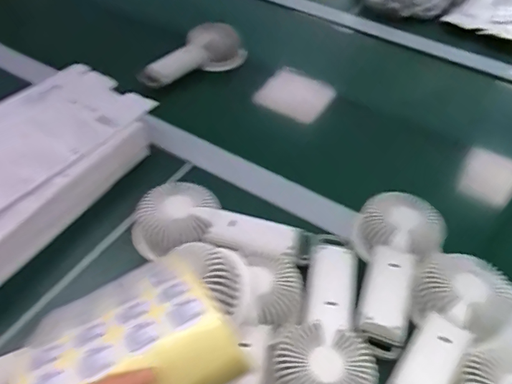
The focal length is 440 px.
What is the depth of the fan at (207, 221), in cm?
46.8
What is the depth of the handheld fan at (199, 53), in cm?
69.5
